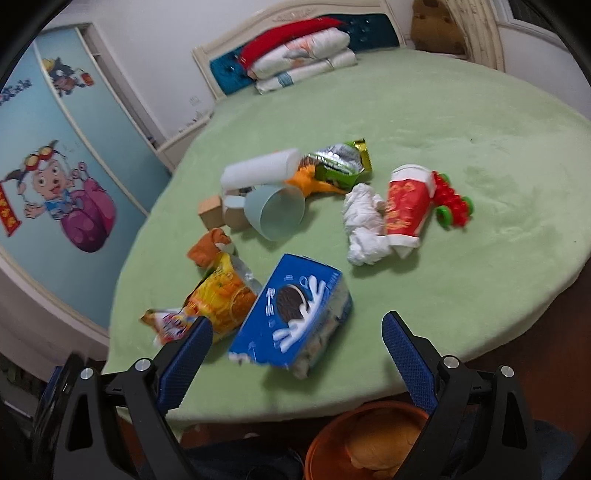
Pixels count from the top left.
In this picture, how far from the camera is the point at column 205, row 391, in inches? Close to 7 in.
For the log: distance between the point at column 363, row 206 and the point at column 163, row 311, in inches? I'd say 8 in.
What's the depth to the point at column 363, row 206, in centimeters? Looks like 19 cm.
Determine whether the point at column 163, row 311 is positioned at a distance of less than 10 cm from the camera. nope
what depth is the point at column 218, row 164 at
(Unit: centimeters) Approximately 49 cm.
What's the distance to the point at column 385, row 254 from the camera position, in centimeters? About 17 cm from the camera.
